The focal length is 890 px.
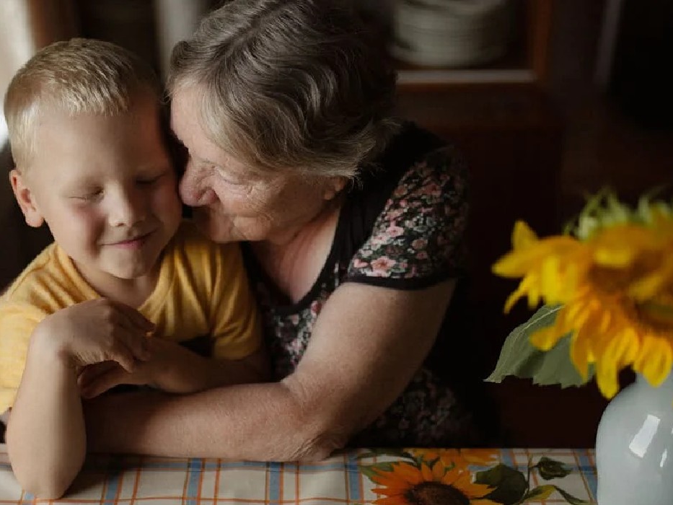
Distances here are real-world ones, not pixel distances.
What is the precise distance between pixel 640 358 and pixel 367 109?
1.83ft

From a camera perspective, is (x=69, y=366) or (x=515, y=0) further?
(x=515, y=0)

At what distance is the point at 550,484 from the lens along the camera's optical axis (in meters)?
1.11

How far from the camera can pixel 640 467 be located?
3.05 feet

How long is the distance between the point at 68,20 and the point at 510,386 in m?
1.37

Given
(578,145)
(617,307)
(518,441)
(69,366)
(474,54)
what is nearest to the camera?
(617,307)

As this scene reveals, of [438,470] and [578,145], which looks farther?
[578,145]

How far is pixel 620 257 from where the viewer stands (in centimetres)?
66

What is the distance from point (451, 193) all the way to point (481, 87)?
1228 mm

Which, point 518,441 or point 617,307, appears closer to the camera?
point 617,307

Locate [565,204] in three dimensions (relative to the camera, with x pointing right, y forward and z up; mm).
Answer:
(761, 2980, 159)

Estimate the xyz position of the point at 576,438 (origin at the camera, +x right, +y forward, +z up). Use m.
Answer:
(0.55, 2.05, -0.43)

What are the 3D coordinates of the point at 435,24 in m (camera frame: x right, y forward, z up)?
(0.27, 2.46, 0.63)

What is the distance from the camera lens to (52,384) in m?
1.05

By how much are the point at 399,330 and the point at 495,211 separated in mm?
1267

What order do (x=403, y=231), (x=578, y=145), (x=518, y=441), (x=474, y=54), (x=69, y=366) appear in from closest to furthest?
(x=69, y=366)
(x=403, y=231)
(x=518, y=441)
(x=474, y=54)
(x=578, y=145)

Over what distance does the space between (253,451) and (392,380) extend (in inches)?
8.7

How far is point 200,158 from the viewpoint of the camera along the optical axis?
45.7 inches

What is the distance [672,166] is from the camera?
3199mm

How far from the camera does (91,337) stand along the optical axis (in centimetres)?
106

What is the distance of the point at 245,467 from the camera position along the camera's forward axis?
1131 mm

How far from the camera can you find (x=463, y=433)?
58.0 inches

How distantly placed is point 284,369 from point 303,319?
0.30 feet
